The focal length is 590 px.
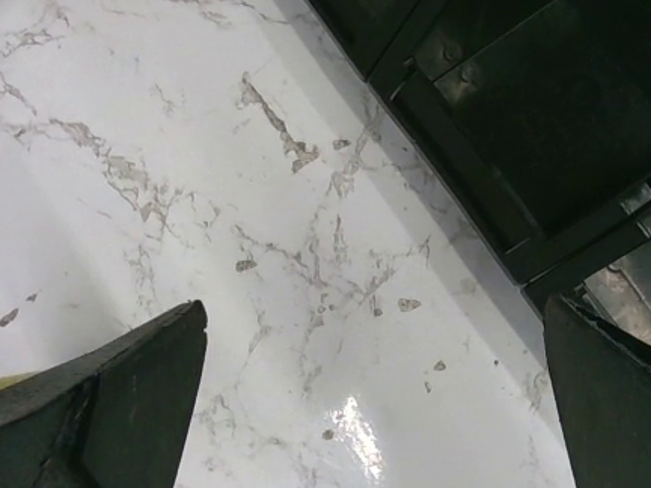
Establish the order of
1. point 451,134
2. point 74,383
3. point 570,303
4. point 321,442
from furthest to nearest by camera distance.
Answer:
1. point 321,442
2. point 451,134
3. point 570,303
4. point 74,383

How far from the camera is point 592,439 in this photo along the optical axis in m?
0.111

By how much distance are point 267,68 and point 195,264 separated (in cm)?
11.1

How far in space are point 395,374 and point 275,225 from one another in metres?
0.097

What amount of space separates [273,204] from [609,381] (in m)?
0.226

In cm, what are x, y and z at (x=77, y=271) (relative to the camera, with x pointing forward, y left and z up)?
(32.0, 12.9, -1.4)

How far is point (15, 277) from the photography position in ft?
1.065

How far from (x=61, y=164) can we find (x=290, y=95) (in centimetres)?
12.9

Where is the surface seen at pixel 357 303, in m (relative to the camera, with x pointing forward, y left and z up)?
(0.296, -0.017, -0.030)

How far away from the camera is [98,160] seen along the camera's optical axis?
12.89 inches

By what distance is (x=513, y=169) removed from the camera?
11.51 inches

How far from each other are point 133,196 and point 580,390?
26.1 centimetres

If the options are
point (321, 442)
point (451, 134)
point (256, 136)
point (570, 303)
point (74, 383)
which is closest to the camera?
point (74, 383)

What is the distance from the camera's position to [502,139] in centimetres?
29.5

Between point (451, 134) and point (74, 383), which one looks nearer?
point (74, 383)

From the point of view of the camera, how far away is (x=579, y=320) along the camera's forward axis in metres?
0.121

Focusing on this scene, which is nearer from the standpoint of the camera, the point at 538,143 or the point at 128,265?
the point at 538,143

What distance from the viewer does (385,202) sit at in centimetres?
30.1

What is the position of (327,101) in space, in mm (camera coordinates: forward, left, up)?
(313, -2, 75)

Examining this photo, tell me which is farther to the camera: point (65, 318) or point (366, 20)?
point (65, 318)

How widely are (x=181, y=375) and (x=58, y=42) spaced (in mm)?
276

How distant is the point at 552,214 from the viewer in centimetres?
28.7

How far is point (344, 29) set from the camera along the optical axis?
28.2 centimetres
